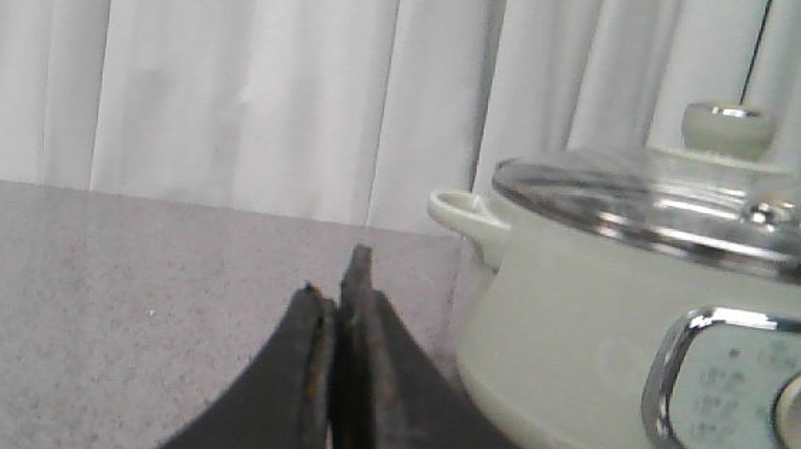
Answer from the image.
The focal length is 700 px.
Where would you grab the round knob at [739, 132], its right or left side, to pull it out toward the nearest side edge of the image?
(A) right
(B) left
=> (A) right
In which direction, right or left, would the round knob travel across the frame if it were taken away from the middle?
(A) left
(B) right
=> (B) right
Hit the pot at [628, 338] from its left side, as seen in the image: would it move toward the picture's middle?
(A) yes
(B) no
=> (B) no
